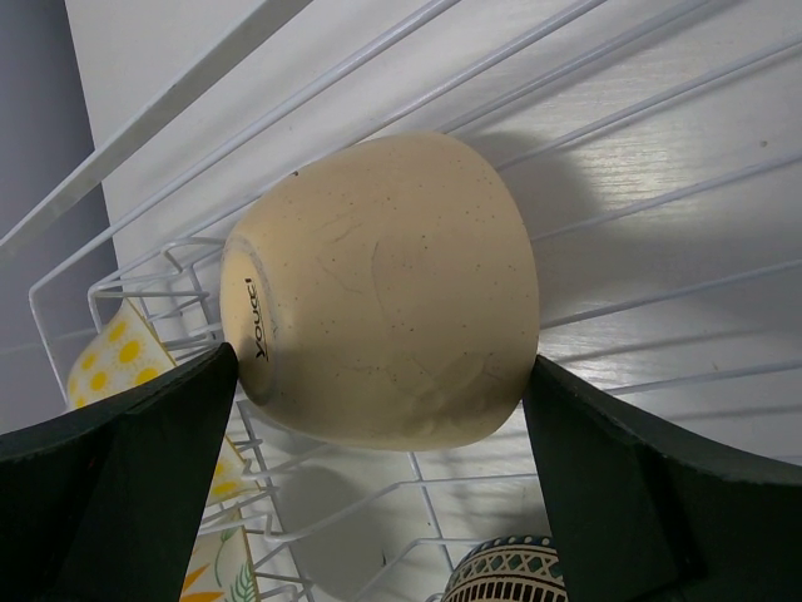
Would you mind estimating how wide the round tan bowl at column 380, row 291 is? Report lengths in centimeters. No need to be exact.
9 centimetres
